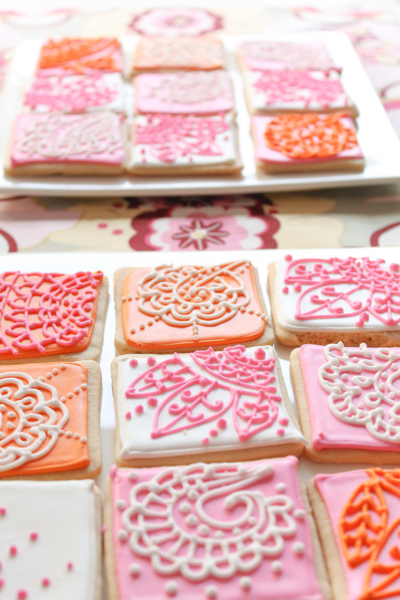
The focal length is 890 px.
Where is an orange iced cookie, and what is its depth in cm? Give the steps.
Pixel: (189, 308)
Edge pixels: (116, 309), (264, 306)
Size in the image = sqrt((264 - 116)^2 + (309 - 306)^2) = 148 px
Real size: about 6.8 cm
Depth = focal length * real size / size in the image = 890 * 6.8 / 148 = 40.9 cm
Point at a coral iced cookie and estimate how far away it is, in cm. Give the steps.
Pixel: (201, 407)
Edge pixels: (115, 407), (289, 407)
Size in the image = 289 - 115 = 174 px
Real size: about 7.3 cm
Depth = focal length * real size / size in the image = 890 * 7.3 / 174 = 37.3 cm
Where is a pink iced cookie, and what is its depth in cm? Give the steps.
Pixel: (183, 93)
Edge pixels: (135, 93), (231, 92)
Size in the image = sqrt((231 - 135)^2 + (93 - 92)^2) = 96 px
Real size: about 6.1 cm
Depth = focal length * real size / size in the image = 890 * 6.1 / 96 = 56.6 cm
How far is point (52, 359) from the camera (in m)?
0.40
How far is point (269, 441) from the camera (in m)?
0.37
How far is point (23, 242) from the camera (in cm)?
48.8
